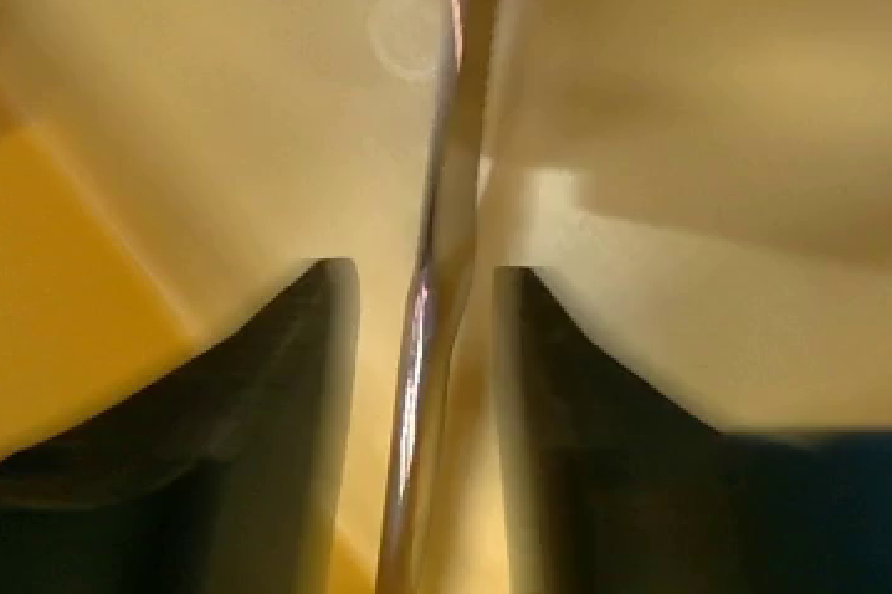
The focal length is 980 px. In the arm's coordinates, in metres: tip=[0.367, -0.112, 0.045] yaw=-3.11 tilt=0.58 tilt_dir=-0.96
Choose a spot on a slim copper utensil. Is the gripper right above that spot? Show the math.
Slim copper utensil: at (448, 210)
Spot straight below the gripper: (482, 209)
Gap right in the picture ≈ -0.006 m
Gap up in the picture ≈ -0.001 m
Picture right, in the arm's axes = (cos(yaw), sin(yaw)) = (cos(-3.11), sin(-3.11)) = (-1.000, -0.032)
Picture up, in the arm's axes = (-sin(yaw), cos(yaw)) = (0.032, -1.000)
Move = gap right × picture right + gap up × picture up = -0.006 × (-1.000, -0.032) + (-0.001) × (0.032, -1.000) = (0.006, 0.001) m
Target = tip + move = (0.367, -0.112) + (0.006, 0.001) = (0.373, -0.111) m
Length of the move = √(0.006² + 0.001²) = 0.006 m
Lined up (within 0.02 m)? 0.006 < 0.02, so yes
